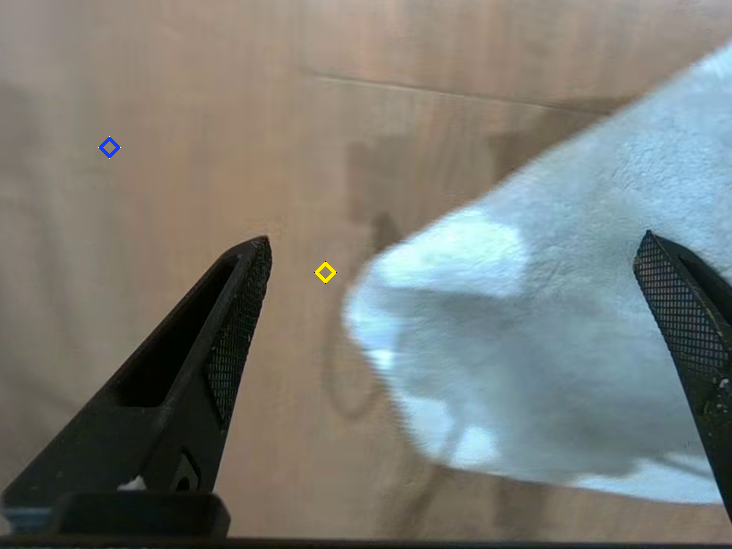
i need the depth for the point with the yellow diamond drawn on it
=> 241 mm.
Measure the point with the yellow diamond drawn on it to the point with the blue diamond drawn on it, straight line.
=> 135 mm.
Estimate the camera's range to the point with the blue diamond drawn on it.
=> 273 mm.
